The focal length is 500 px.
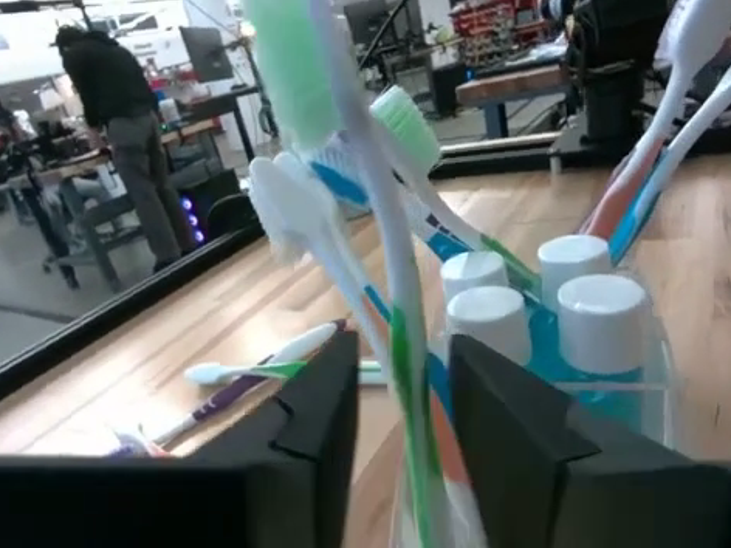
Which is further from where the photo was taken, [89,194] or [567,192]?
[89,194]

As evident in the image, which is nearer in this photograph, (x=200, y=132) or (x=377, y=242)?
(x=377, y=242)

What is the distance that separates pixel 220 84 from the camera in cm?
427.2

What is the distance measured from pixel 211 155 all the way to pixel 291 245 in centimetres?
427.0

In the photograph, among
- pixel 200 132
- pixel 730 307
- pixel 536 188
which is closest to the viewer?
pixel 730 307

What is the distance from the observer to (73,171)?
3.253 meters

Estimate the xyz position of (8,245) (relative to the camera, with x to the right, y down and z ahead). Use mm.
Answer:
(-3549, -285, 4897)

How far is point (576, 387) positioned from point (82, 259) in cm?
422.4

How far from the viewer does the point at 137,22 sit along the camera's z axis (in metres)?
4.293

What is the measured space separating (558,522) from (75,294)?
4.100 metres

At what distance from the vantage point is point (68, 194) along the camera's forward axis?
3445 mm

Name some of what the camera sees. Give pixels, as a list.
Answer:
- white-and-green toothbrush (324, 133)

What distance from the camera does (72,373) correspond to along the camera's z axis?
1.325 feet

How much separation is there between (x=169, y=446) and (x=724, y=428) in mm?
274

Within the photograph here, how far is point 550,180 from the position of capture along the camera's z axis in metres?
0.542

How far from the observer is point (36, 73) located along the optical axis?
4199 millimetres

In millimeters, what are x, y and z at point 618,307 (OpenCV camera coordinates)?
(67, 9, 133)

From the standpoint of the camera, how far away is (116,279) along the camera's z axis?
3546 millimetres
